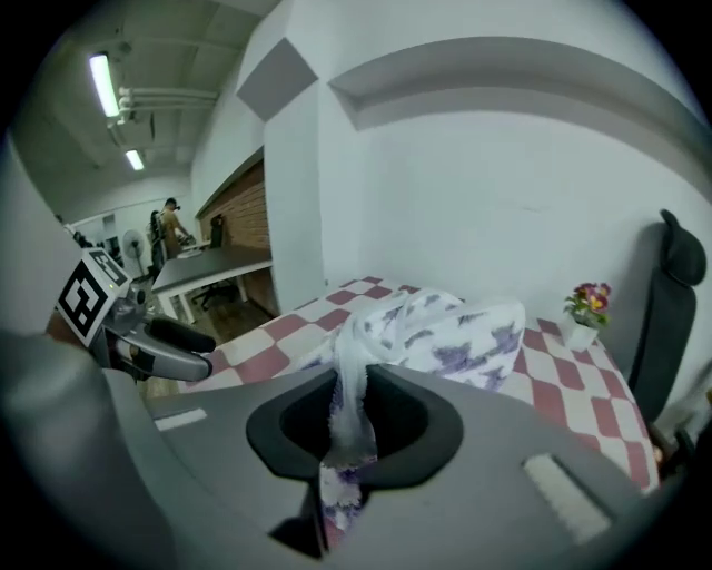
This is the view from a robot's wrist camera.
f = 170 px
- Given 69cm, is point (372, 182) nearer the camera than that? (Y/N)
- Y
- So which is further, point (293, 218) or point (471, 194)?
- point (293, 218)
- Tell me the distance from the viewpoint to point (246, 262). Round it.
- roughly 97cm
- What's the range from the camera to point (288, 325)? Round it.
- roughly 35cm
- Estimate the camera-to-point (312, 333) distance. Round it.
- roughly 33cm
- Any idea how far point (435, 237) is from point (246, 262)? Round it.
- roughly 109cm
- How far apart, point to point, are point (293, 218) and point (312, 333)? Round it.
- roughly 47cm
